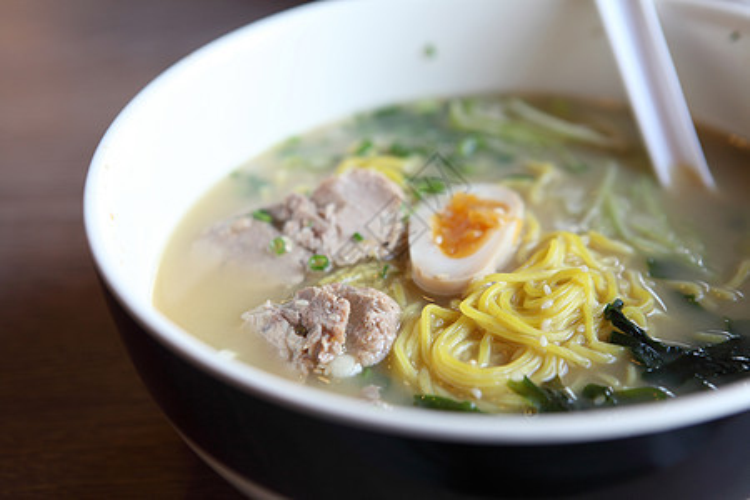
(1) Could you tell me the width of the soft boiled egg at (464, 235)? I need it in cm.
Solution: 5cm
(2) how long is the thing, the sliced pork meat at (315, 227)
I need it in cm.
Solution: 8cm
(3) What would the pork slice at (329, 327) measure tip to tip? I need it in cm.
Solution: 5cm
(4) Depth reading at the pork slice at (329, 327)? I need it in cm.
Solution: 39cm
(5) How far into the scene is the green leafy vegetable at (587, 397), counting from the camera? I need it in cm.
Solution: 38cm
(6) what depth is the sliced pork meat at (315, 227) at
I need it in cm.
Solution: 44cm
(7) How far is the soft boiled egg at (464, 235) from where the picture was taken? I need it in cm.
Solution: 44cm
